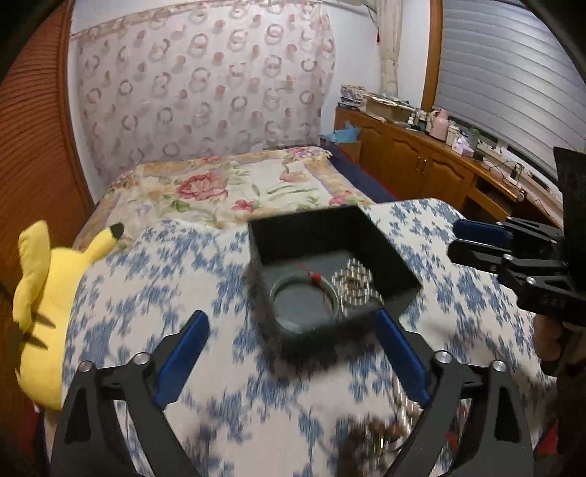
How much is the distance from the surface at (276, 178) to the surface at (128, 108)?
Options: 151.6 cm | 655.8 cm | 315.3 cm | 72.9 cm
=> 151.6 cm
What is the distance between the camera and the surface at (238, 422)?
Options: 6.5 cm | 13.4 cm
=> 13.4 cm
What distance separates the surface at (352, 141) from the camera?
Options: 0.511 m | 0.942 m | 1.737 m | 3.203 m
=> 1.737 m
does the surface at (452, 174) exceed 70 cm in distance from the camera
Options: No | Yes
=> Yes
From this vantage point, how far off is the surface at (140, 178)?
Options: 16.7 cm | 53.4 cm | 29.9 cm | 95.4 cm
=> 95.4 cm
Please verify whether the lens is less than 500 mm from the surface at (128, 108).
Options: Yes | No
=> No
